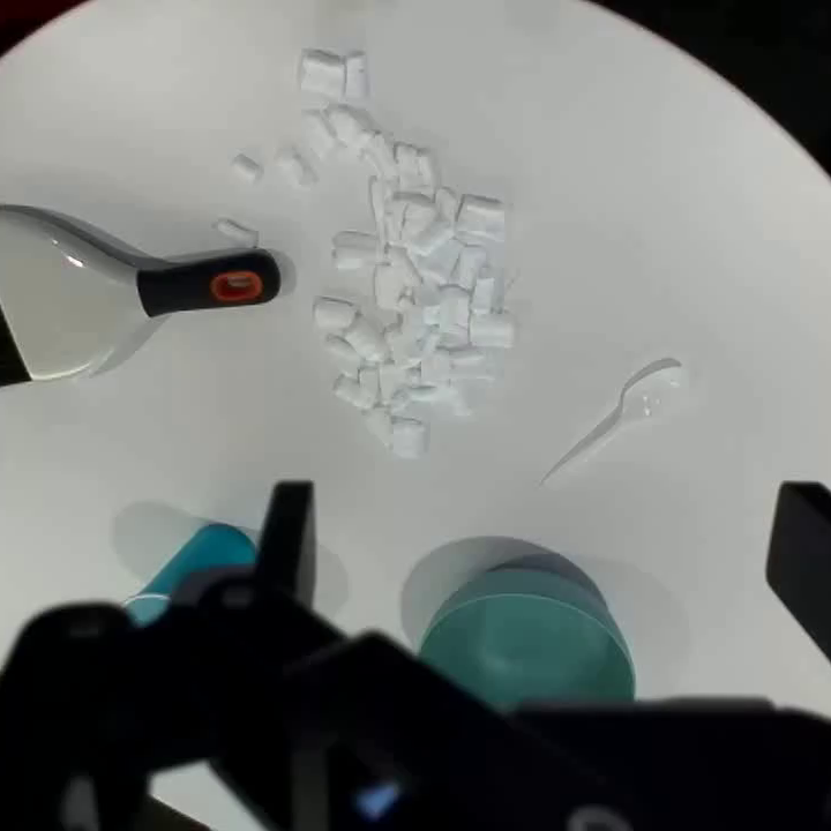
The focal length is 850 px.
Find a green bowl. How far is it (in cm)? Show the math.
Pixel: (526, 644)
Edge pixels: (422, 644), (619, 630)
Size in pixels = sqrt((619 - 422)**2 + (644 - 630)**2) = 197 px
Real size ~ 16.5 cm
Depth = focal length * real size / size in pixels = 850 * 16.5 / 197 = 71.2 cm
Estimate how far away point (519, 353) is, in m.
0.607
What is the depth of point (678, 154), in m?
0.522
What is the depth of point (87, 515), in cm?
76.0
